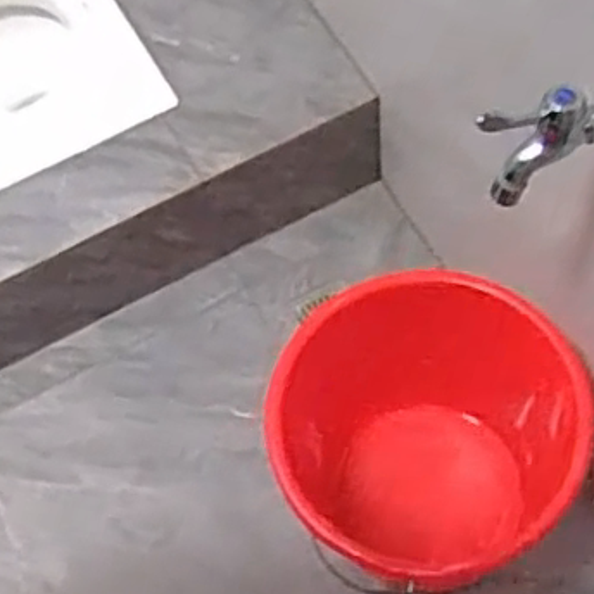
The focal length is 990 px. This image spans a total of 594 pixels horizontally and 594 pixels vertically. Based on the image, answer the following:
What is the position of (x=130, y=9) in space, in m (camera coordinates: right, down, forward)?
(-0.216, -0.373, 1.319)

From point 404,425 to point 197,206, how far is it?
1.283ft

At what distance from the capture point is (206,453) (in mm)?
1240

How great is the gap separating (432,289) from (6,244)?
20.01 inches

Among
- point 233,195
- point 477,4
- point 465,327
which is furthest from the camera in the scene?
point 233,195

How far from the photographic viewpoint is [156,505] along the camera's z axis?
1.226 meters

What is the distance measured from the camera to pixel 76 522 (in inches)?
48.02

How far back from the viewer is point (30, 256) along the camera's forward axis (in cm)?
116.9

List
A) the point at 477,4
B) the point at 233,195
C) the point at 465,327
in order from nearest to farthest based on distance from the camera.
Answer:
the point at 465,327
the point at 477,4
the point at 233,195

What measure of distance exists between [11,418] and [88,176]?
0.326 metres

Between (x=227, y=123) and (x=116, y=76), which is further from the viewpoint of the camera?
(x=116, y=76)

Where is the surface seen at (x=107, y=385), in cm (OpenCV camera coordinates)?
(-24.5, 11.6, 129.3)

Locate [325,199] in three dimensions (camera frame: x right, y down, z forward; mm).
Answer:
(40, -135, 1388)

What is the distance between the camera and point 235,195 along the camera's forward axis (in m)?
1.299

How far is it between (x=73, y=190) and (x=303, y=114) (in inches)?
11.50

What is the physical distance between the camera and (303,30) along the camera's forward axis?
1.314 metres

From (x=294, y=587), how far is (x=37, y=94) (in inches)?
31.56

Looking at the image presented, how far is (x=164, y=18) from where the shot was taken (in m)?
1.357

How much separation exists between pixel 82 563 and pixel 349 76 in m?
0.677

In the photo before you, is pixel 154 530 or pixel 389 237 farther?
pixel 389 237

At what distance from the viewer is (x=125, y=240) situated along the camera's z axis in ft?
4.155

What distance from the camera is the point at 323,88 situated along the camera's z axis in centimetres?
123.6

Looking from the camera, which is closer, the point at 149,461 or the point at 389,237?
the point at 149,461
